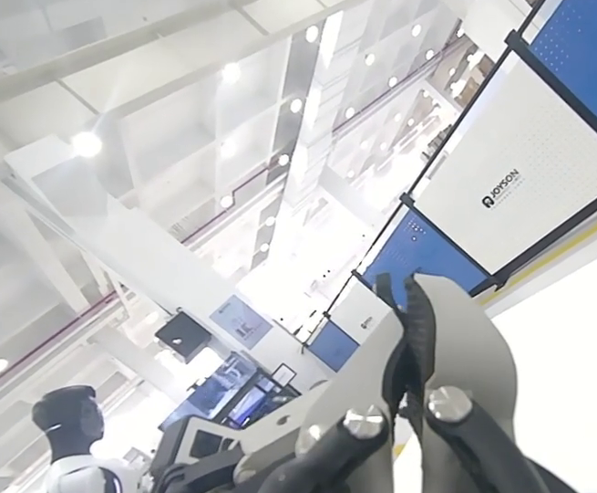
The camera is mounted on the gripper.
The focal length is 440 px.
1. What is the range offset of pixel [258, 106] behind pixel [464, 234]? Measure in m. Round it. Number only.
5.8
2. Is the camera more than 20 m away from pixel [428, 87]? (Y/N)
N.
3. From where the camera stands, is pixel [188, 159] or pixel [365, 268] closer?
pixel [365, 268]
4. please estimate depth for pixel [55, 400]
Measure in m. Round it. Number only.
1.7
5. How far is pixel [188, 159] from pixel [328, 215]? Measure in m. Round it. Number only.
2.6
